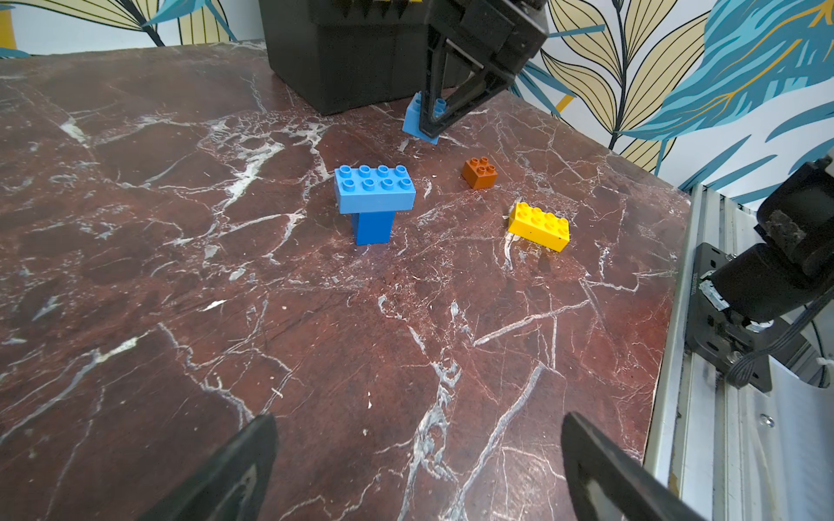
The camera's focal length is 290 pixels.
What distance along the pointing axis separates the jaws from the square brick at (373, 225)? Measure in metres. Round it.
0.19 metres.
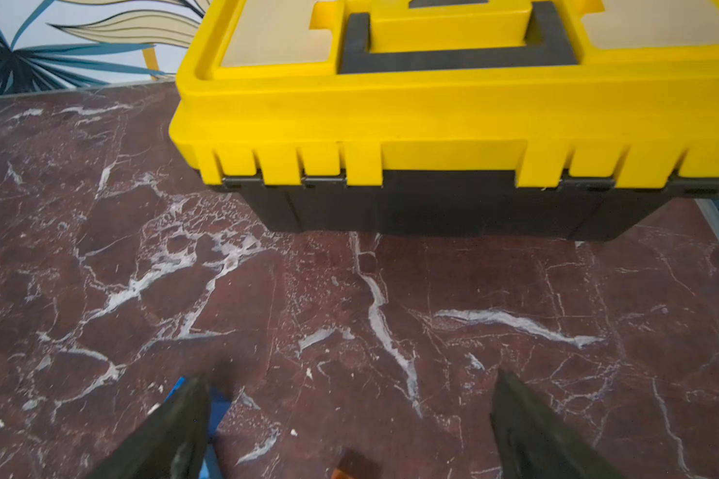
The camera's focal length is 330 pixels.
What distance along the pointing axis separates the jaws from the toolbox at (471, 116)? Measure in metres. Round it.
0.12 metres.
